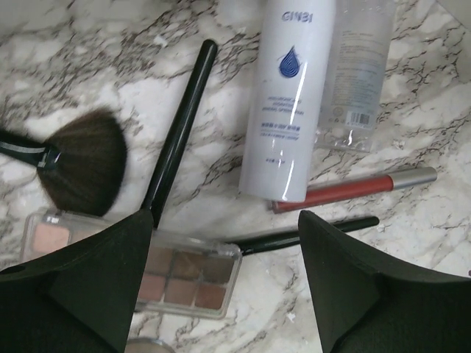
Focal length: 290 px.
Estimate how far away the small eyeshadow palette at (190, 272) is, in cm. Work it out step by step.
True size ~ 5.2 cm
Edges: (183, 314), (196, 240)
Size in pixels = sqrt((196 - 183)**2 + (314 - 240)**2) = 75 px
Depth = focal length * true size / size in pixels = 290 * 5.2 / 75 = 20.1 cm
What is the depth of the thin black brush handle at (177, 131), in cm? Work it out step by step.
True size ~ 1.3 cm
Edges: (169, 129), (189, 136)
Size in pixels = sqrt((189 - 169)**2 + (136 - 129)**2) = 21 px
Depth = focal length * true size / size in pixels = 290 * 1.3 / 21 = 18.0 cm
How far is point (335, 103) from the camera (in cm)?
17.6
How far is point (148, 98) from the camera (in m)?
0.19
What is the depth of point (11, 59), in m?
0.17
